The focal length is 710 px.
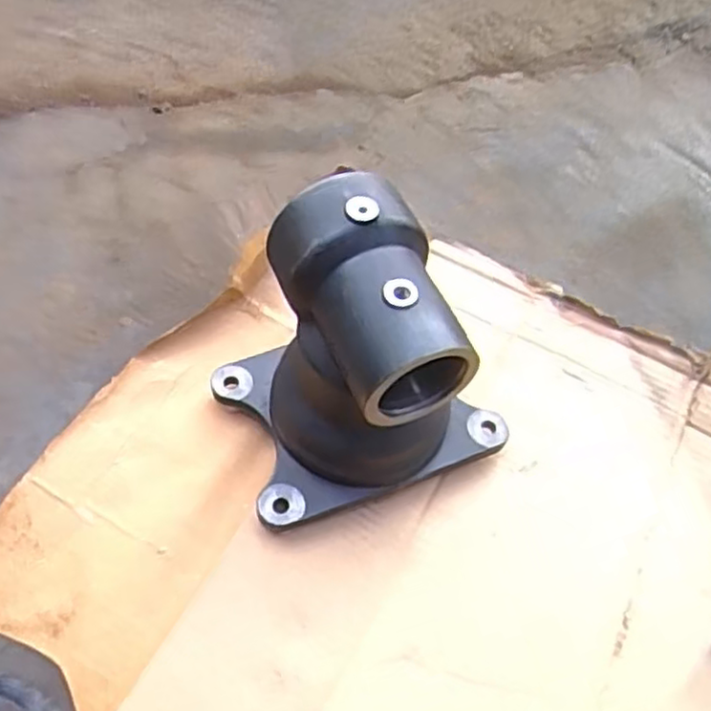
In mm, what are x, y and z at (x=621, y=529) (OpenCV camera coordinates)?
(216, 142, 580)

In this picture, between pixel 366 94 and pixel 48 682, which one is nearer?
pixel 48 682

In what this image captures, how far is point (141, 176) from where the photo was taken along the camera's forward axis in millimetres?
767

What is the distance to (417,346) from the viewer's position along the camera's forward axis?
41.2cm

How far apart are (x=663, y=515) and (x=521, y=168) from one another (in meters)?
0.43

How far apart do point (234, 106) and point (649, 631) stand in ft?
2.27

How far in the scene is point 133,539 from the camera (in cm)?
53.7

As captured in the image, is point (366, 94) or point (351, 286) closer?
point (351, 286)

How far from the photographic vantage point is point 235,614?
1.648 ft

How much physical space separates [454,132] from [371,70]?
14.8 centimetres

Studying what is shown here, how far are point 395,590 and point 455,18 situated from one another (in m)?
0.82

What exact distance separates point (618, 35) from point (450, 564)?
86.8cm

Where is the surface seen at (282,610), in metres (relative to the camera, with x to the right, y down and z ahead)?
(-0.052, 0.182, 0.512)

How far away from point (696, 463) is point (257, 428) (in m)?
0.38

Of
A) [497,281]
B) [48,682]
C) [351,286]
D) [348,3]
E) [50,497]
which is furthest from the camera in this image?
[348,3]

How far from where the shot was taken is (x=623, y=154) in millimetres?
874

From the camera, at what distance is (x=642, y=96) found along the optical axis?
3.126 ft

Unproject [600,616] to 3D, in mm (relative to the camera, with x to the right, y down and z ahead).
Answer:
(186, 198, 541)

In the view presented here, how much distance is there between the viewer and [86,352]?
62.9 cm

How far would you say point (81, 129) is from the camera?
0.80 metres

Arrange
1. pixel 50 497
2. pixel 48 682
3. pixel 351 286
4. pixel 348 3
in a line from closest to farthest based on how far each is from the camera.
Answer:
pixel 48 682 < pixel 351 286 < pixel 50 497 < pixel 348 3

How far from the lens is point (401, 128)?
2.816 feet

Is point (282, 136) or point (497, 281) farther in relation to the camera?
point (282, 136)
